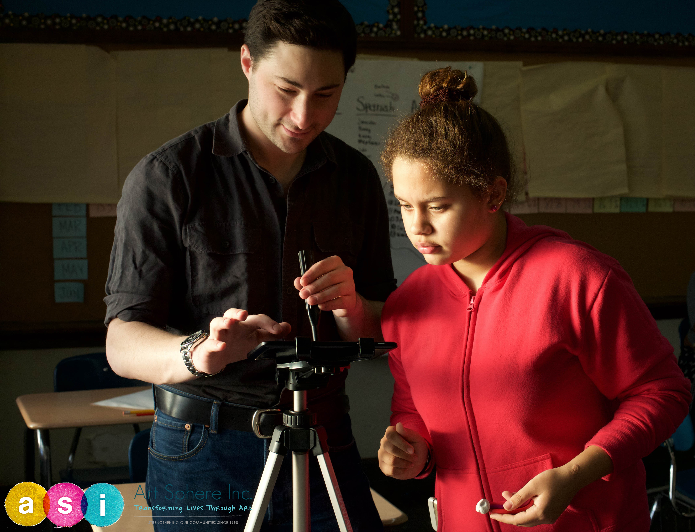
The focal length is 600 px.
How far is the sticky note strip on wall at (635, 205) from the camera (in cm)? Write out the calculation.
Edge pixels: (620, 204), (646, 205)
Physical span ≈ 15.0 cm
Apparent span = √((646 - 620)² + (205 - 204)²) = 26 px
Distance = focal length · physical span / apparent span = 600 · 15.0 / 26 = 346.2 cm
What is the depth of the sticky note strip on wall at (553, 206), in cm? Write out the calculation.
Edge pixels: (538, 205), (566, 205)
Physical span ≈ 15.3 cm
Apparent span = 566 - 538 = 28 px
Distance = focal length · physical span / apparent span = 600 · 15.3 / 28 = 327.9 cm
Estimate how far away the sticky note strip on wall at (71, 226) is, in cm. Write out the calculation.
Edge pixels: (52, 226), (86, 226)
Physical span ≈ 15.9 cm
Apparent span = 86 - 52 = 34 px
Distance = focal length · physical span / apparent span = 600 · 15.9 / 34 = 280.6 cm
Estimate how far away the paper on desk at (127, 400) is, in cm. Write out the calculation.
Edge pixels: (91, 404), (151, 389)
Physical span ≈ 25.0 cm
Apparent span = √((151 - 91)² + (404 - 389)²) = 62 px
Distance = focal length · physical span / apparent span = 600 · 25.0 / 62 = 241.9 cm
